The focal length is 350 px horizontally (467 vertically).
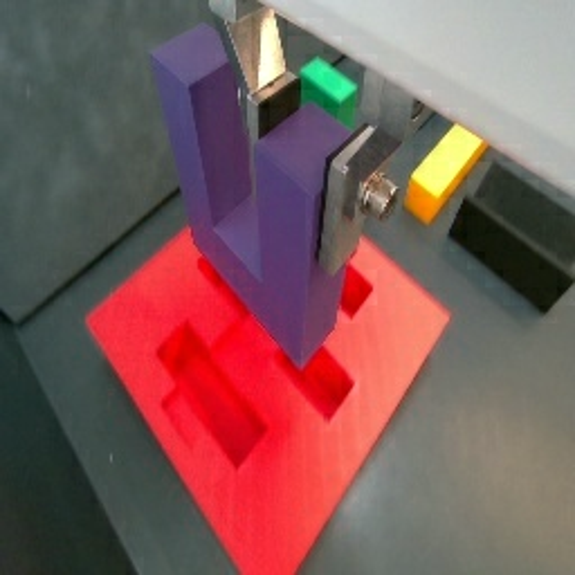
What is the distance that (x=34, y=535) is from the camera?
0.224 m

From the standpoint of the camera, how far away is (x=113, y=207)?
15.91 inches

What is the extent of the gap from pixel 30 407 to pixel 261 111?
30.1 cm

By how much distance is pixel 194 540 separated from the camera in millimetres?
283

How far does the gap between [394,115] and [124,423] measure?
0.311 metres

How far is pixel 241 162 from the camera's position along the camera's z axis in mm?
193

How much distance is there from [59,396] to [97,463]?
6.9cm

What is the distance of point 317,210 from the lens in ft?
0.411

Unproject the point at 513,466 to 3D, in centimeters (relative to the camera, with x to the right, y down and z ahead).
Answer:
(20.6, 11.7, 30.9)

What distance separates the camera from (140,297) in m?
0.318

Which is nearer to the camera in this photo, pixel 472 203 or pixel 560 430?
pixel 560 430

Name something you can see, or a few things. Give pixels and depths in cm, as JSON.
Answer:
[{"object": "red board", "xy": [214, 338], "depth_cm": 30.2}]

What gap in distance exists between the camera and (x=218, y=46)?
0.162 meters

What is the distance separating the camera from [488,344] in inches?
14.16

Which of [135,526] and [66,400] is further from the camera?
[66,400]

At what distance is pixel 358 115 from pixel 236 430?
0.384 meters

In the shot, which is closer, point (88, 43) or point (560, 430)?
point (560, 430)

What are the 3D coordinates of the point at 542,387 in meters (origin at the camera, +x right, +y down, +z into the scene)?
(0.256, 0.071, 0.341)
